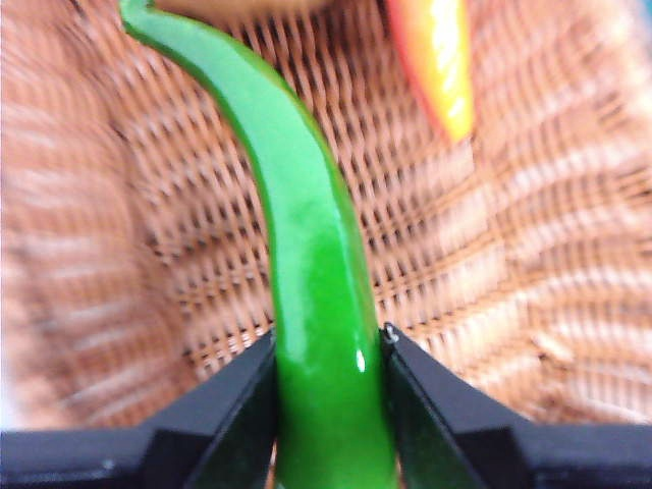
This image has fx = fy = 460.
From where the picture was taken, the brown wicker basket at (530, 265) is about 182 millimetres away.
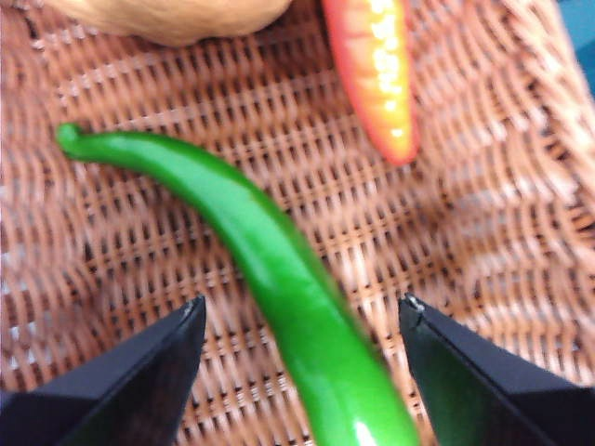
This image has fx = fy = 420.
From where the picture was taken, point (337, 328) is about 133 millimetres away.
